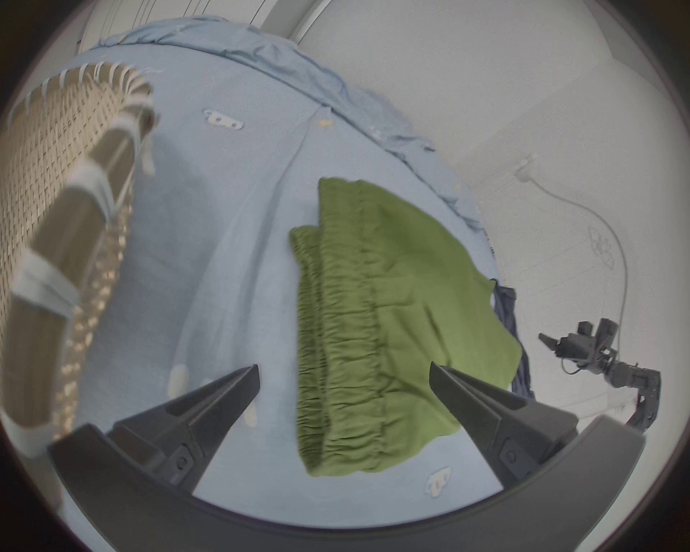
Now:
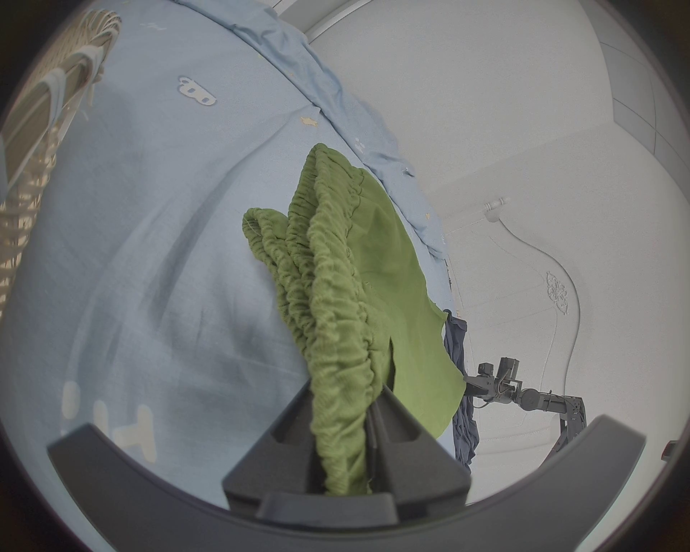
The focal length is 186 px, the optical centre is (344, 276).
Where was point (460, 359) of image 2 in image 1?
[513, 327]
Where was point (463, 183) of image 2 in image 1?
[487, 147]
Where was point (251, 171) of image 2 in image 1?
[293, 178]
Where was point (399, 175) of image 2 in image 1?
[421, 153]
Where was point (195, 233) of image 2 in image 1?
[264, 235]
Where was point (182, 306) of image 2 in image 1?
[267, 292]
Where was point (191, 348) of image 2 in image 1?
[279, 324]
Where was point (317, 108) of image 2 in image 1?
[328, 107]
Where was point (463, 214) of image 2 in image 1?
[494, 179]
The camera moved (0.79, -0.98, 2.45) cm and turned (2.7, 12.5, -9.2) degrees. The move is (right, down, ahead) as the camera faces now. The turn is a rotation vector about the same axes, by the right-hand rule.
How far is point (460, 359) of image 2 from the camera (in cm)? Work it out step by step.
Same point in image 1: (513, 327)
Lens distortion: too large to triangulate
Depth ≈ 56.4 cm
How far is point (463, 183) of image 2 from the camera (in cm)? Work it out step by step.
Same point in image 1: (487, 147)
Lens distortion: too large to triangulate
Depth ≈ 132.6 cm
